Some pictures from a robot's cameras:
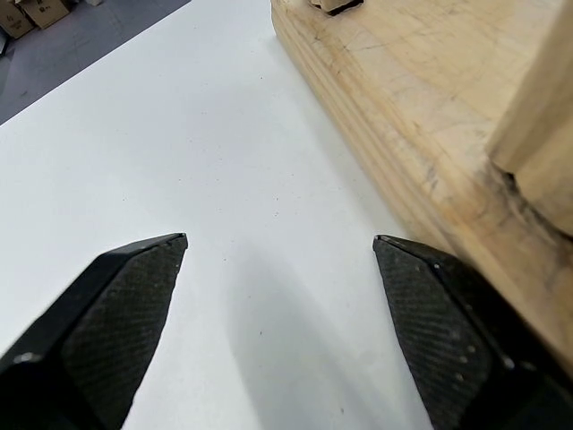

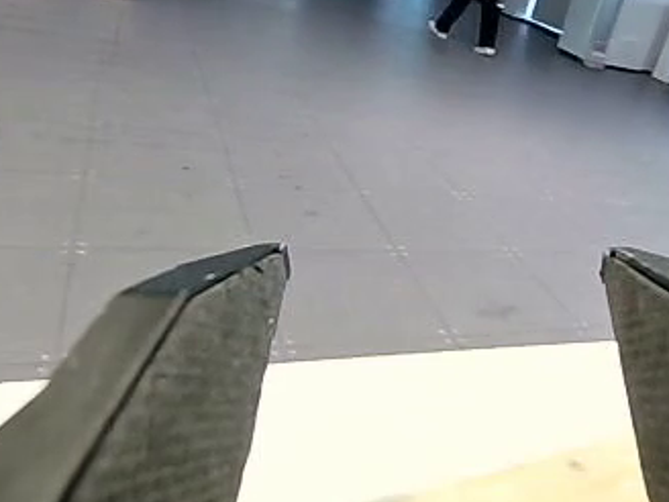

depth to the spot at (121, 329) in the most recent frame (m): 0.071
